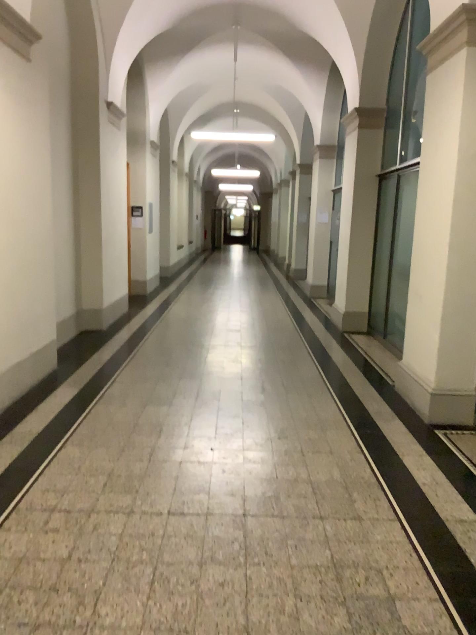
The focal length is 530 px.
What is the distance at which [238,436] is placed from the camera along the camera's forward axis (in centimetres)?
380

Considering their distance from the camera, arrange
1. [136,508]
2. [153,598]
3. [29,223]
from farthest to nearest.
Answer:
1. [29,223]
2. [136,508]
3. [153,598]

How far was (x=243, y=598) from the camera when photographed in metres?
2.19

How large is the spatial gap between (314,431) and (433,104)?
265 cm

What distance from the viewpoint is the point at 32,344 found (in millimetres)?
4645

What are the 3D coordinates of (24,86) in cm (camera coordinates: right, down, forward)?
(-172, -181, 432)

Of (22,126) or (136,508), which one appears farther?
(22,126)

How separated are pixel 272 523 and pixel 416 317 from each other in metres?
2.40

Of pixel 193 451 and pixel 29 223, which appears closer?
pixel 193 451

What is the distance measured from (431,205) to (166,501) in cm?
297

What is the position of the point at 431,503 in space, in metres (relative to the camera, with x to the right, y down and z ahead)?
(1.09, 1.08, 2.99)

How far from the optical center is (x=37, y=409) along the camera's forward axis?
4.13 m

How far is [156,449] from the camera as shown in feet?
11.7

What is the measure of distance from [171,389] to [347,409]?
1563 millimetres

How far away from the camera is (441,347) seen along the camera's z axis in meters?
4.04

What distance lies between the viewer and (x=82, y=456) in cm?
340

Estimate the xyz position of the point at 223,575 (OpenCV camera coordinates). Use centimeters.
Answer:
(-6, 115, 232)

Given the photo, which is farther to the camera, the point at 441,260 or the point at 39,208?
the point at 39,208

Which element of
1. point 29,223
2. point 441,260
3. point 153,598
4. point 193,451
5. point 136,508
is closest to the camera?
point 153,598

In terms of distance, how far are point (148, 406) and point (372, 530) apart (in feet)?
7.21

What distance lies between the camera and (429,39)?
402 centimetres

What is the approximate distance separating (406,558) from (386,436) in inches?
57.8

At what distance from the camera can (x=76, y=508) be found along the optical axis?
2807 millimetres
